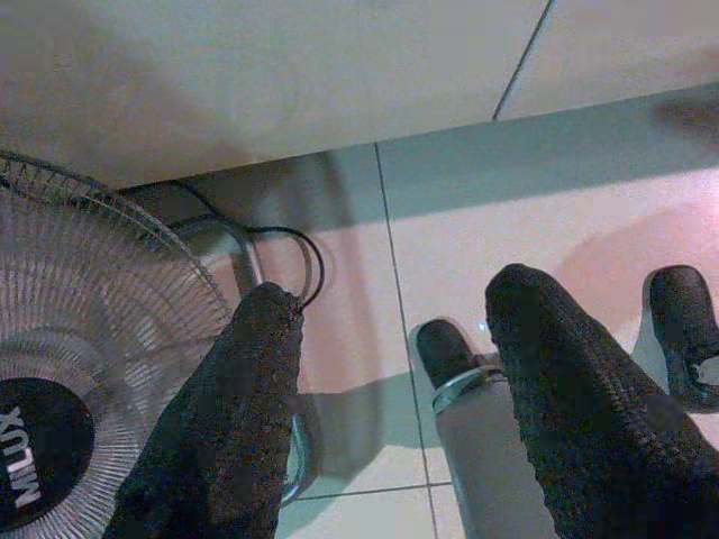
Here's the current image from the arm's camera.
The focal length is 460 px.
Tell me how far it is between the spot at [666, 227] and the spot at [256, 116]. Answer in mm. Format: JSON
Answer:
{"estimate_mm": 546}
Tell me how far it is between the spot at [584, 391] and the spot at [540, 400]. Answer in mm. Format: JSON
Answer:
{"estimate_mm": 11}
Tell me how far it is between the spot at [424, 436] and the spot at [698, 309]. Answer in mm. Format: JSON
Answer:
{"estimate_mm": 390}
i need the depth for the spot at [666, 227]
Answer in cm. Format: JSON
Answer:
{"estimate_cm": 61}
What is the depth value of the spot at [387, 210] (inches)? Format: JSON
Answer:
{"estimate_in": 25}
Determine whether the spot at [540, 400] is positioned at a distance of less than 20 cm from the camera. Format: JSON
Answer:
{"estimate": true}
